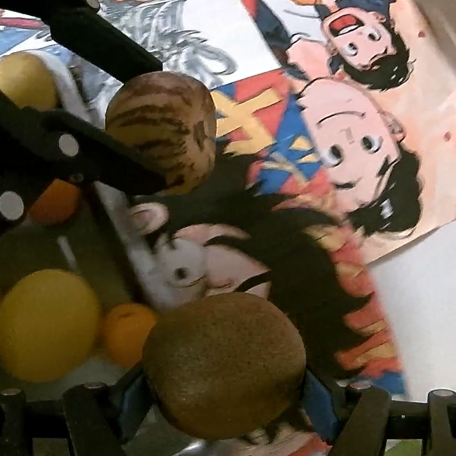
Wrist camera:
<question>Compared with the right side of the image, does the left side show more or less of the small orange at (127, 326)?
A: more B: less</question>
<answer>A: more</answer>
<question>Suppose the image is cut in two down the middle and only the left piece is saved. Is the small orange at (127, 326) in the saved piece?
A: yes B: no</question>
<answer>A: yes</answer>
